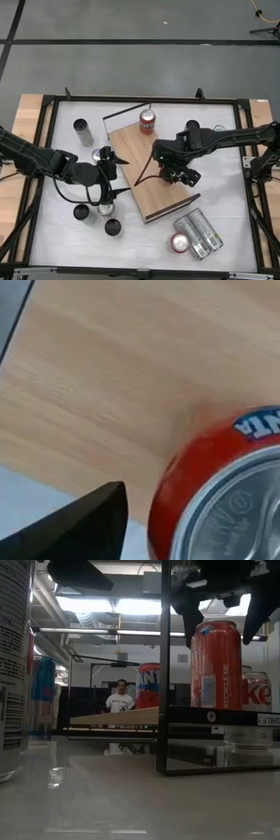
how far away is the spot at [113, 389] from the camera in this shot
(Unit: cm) 20.1
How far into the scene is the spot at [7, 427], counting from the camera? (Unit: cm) 20.8
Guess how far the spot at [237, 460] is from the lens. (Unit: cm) 8.0
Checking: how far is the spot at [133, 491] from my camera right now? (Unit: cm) 20.5
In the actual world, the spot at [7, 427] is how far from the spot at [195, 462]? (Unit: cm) 13.9
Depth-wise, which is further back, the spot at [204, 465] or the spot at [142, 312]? spot at [142, 312]
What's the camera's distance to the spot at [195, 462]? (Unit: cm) 9.2
